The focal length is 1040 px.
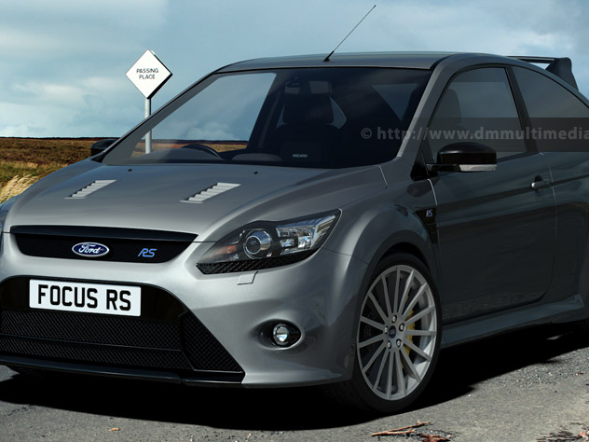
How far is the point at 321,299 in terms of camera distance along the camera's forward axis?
14.7 feet

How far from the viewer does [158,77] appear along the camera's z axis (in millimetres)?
19542

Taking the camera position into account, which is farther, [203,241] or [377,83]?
[377,83]

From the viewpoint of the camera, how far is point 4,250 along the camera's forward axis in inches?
192

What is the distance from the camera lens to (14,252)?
483cm

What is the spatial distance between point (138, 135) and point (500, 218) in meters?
2.25

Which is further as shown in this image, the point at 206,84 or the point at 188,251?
the point at 206,84

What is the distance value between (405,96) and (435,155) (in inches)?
15.9

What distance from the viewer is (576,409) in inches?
199

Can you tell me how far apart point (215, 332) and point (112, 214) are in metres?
0.77

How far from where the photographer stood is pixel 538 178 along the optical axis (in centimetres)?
631

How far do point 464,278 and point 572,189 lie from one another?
1527 millimetres

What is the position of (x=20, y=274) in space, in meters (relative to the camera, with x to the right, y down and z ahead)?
(-1.24, 0.24, 4.72)

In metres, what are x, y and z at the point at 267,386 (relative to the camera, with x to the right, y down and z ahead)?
(-0.12, 0.72, 4.48)

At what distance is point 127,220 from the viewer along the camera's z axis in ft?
15.3

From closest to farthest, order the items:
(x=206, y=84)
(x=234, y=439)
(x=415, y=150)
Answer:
1. (x=234, y=439)
2. (x=415, y=150)
3. (x=206, y=84)

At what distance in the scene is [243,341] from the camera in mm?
4462

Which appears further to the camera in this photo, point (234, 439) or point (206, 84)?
point (206, 84)

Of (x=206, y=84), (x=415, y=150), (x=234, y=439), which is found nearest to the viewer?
(x=234, y=439)

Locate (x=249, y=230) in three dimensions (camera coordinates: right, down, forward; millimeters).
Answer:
(-198, 43, 4552)

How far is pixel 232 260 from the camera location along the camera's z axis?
4478 mm

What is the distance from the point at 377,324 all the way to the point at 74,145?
216 ft

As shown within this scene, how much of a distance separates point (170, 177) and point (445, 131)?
1602mm
